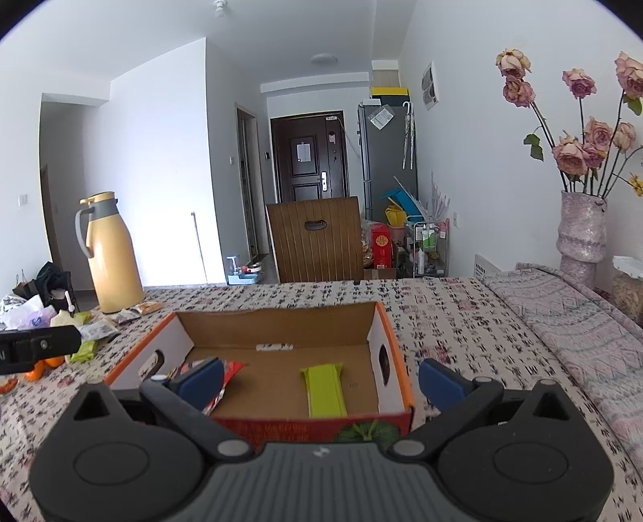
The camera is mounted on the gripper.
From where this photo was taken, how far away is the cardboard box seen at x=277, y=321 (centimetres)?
Around 43.3 cm.
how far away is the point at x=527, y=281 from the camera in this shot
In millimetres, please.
That's 577 mm.
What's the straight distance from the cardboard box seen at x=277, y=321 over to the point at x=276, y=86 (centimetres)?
Around 456.3 cm.
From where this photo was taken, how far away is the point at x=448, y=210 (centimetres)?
The camera is 187.9 cm from the point at x=448, y=210.
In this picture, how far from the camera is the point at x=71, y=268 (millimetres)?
Roughly 3001 mm.
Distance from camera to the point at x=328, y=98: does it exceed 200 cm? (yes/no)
yes
